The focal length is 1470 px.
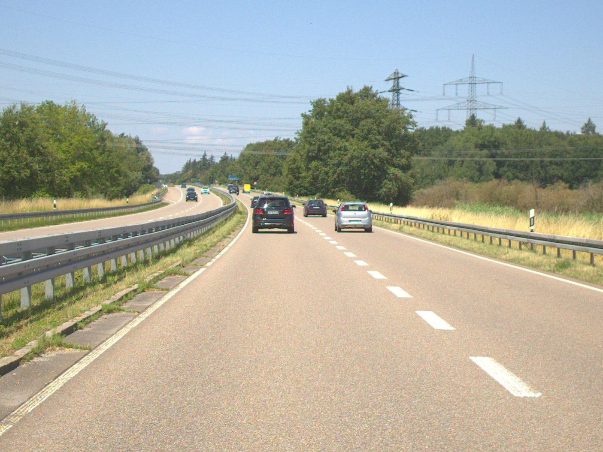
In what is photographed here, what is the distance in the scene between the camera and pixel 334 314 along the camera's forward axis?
1911 centimetres

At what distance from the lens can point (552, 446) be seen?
9070 mm

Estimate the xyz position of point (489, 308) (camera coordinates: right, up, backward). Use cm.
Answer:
(259, -114, -2031)

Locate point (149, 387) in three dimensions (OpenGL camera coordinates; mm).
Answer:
(-1212, -1271, -11689)

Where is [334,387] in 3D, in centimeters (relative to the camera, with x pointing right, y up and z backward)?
(26, -128, -1169)

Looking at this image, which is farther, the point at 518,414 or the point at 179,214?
the point at 179,214

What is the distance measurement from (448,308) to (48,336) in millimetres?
7221

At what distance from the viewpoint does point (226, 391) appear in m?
11.5

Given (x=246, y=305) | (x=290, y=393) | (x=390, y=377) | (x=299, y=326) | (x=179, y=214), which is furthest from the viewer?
(x=179, y=214)

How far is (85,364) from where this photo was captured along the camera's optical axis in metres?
13.2

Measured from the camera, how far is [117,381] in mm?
12075

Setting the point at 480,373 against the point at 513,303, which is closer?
the point at 480,373

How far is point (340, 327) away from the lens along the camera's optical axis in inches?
676

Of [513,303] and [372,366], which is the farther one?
[513,303]

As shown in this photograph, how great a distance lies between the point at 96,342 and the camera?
14854 millimetres

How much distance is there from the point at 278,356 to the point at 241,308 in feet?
19.5

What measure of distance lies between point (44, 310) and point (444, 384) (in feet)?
24.0

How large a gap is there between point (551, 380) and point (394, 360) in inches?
72.4

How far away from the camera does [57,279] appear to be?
21.2 meters

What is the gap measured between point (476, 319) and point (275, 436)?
9.59 m

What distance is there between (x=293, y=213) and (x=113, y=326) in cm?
4835

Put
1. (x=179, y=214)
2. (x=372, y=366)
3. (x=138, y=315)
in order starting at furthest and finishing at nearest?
1. (x=179, y=214)
2. (x=138, y=315)
3. (x=372, y=366)

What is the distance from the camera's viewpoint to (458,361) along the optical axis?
13.7 m
